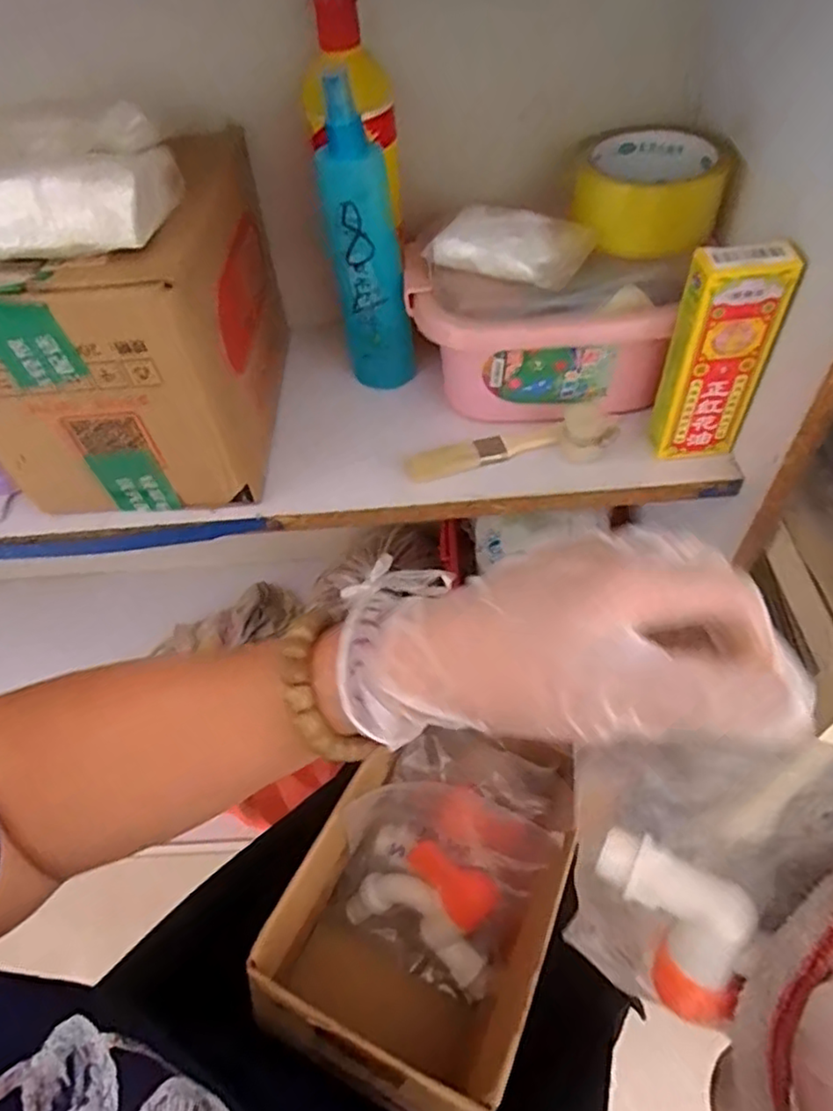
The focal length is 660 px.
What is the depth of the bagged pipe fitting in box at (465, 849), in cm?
40.3
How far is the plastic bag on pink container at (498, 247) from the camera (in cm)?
41.2
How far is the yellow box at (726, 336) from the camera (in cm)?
39.6
